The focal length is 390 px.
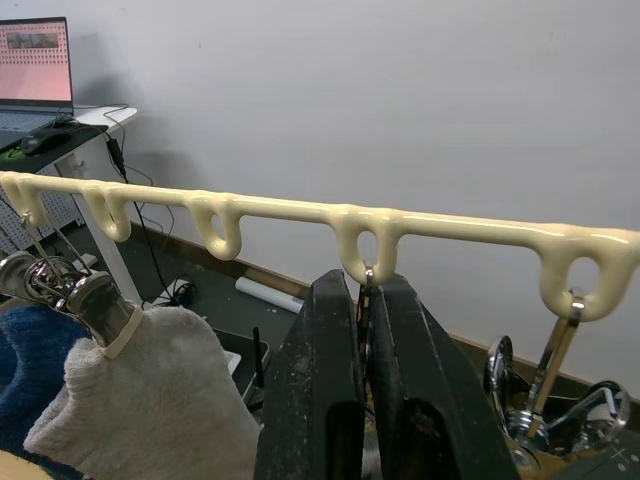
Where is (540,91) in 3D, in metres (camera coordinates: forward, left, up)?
(0.636, -0.361, 0.239)

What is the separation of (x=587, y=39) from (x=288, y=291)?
0.93 m

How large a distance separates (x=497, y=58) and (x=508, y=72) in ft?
0.10

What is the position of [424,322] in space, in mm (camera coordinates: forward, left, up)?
(73, -20, -16)

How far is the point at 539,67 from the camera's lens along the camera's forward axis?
0.62 meters

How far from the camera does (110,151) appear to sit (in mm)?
937

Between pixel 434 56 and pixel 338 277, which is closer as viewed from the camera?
pixel 338 277

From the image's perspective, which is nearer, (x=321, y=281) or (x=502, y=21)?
(x=321, y=281)

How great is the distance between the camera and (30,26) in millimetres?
985

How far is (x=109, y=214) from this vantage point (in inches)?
4.57

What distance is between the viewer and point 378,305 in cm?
8.0

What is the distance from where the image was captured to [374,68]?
2.444 ft

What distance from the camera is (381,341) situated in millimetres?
73

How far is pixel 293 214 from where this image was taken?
9.9 cm

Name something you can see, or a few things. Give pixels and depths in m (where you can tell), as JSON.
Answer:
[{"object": "laptop", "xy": [35, 61], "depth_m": 1.002}, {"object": "grey sock", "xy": [151, 385]}]

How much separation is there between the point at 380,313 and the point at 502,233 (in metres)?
0.03

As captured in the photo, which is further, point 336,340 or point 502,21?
point 502,21

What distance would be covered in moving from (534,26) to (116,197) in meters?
0.70
